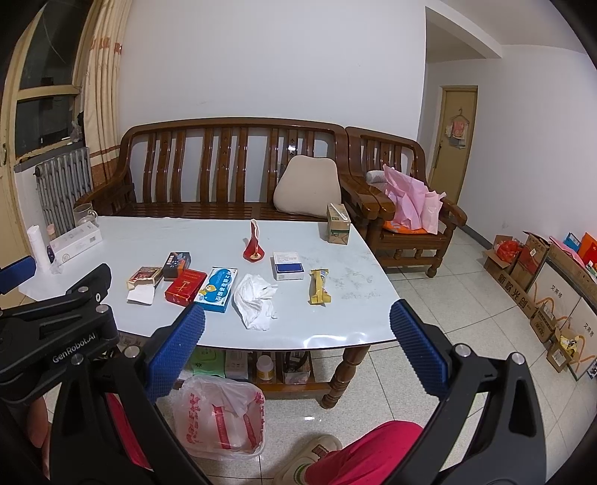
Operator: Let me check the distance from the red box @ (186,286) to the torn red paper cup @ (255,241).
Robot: They're about 19.0 cm apart.
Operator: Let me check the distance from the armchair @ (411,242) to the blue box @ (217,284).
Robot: They're about 115.0 cm apart.
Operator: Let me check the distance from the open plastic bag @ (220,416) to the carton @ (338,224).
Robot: They're about 72.3 cm apart.
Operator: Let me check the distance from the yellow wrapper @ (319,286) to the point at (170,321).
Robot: They're about 29.2 cm apart.
